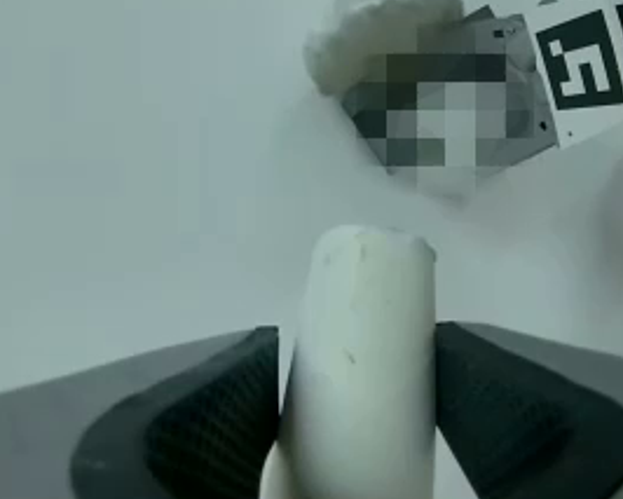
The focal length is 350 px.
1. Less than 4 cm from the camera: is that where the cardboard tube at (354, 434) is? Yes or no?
No.
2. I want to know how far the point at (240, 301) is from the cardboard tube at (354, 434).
30.5 cm.
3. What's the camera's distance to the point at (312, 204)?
37.2 cm.
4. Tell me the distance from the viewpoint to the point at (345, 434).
9.0 cm.
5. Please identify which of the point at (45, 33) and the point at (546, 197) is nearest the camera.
The point at (45, 33).
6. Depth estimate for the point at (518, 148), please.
24.0 cm.
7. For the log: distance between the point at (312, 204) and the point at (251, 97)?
13.2 cm.
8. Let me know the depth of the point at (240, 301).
38.2 cm.
